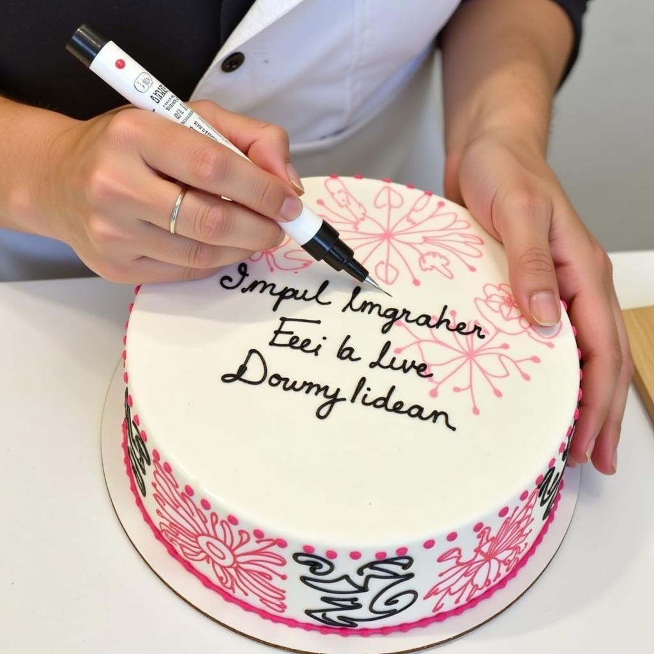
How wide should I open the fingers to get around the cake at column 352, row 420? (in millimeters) Approximately 193 mm.
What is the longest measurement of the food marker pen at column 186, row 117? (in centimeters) Approximately 16.2 cm.
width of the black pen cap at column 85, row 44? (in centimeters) Approximately 1.3 cm.
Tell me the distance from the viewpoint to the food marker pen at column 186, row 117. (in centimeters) Approximately 45.3 cm.
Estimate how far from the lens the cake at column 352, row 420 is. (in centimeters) Approximately 45.3 cm.
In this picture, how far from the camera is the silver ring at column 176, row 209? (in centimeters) Approximately 44.2 cm.
